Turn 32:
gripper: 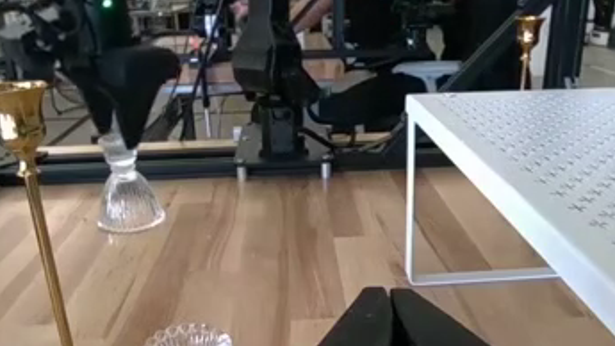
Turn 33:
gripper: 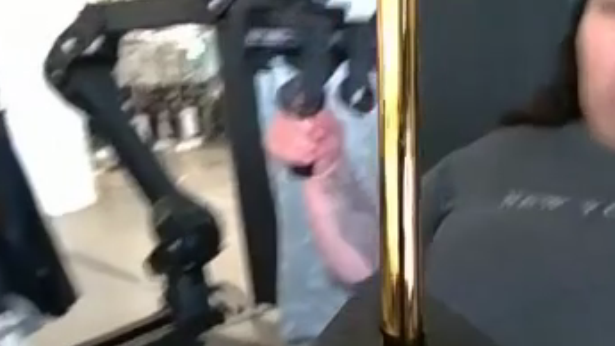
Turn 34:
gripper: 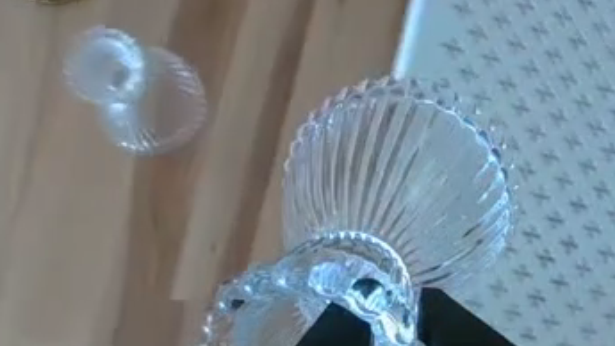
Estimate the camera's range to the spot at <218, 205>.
38.7 centimetres.

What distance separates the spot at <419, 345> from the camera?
9.2 centimetres.

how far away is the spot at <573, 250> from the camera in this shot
22.7 centimetres.

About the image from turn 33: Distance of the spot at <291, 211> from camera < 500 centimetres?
Yes.

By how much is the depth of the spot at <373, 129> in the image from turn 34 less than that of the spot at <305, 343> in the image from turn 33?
224.8 centimetres.

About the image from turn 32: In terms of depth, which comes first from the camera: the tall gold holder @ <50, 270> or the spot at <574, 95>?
The tall gold holder @ <50, 270>.

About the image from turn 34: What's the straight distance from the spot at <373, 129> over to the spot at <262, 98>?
24.3 centimetres.

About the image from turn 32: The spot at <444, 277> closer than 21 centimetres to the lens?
No.

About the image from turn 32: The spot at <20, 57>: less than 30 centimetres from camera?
No.

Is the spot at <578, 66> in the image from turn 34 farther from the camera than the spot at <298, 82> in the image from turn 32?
No.

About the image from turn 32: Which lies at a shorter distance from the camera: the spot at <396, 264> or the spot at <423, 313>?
The spot at <423, 313>.

